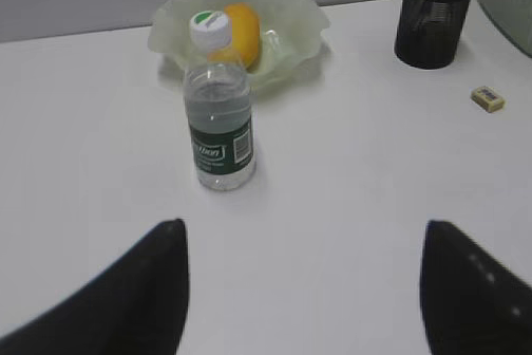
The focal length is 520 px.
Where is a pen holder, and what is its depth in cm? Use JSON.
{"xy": [431, 18], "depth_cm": 61.1}
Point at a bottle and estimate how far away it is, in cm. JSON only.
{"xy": [217, 100], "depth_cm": 43.4}
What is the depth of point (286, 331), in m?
0.395
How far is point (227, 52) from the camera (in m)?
0.429
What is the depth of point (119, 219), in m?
0.475
